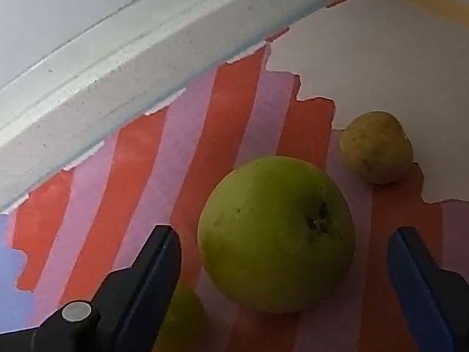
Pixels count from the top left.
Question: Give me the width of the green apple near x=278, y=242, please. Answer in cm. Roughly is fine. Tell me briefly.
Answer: Close to 5 cm.

